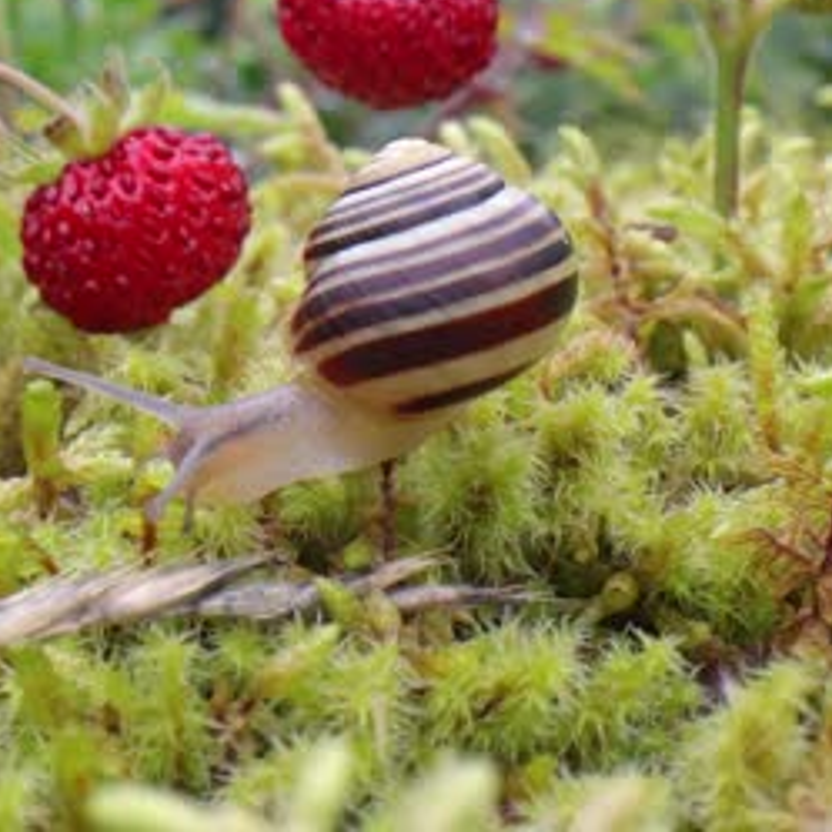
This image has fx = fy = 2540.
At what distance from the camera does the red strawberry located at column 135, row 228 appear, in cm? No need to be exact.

18 cm

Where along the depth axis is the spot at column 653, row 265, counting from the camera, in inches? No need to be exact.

7 in

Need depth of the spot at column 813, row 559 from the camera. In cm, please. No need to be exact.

15 cm

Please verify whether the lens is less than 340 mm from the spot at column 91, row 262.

yes

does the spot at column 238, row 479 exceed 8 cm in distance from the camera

yes

